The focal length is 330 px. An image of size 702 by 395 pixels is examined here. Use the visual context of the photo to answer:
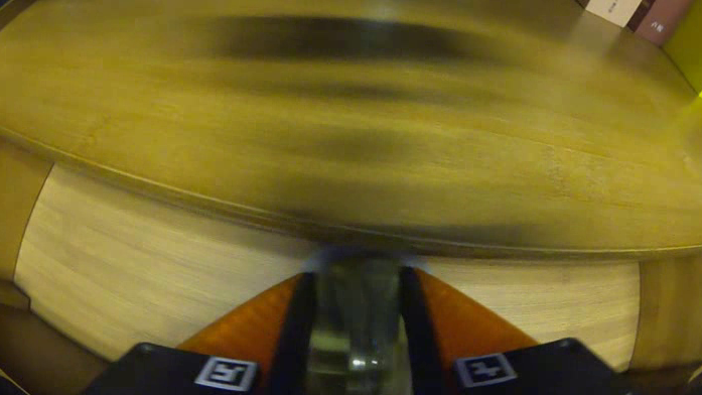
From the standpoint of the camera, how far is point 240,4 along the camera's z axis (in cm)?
11.5

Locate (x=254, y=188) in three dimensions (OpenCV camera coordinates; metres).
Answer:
(-0.024, -0.002, 0.079)

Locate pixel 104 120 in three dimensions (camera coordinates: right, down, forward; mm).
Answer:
(-79, -24, 81)

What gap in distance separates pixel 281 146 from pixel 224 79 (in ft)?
0.116

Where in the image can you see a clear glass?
[360,349]

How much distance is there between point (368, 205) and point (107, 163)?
7.5cm

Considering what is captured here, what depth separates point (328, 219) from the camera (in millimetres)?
78

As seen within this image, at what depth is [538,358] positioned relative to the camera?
59mm

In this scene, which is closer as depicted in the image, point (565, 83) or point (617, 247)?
point (617, 247)

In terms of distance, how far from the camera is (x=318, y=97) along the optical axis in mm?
92

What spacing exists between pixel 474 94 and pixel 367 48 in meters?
0.043

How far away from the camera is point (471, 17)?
131 millimetres

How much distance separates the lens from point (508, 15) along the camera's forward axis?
0.459ft

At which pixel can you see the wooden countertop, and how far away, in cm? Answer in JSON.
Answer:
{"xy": [344, 128], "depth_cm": 8.7}

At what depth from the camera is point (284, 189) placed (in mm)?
79

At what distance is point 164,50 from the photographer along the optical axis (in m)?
0.096

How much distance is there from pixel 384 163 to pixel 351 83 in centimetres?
3.4

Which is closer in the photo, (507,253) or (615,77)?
(507,253)
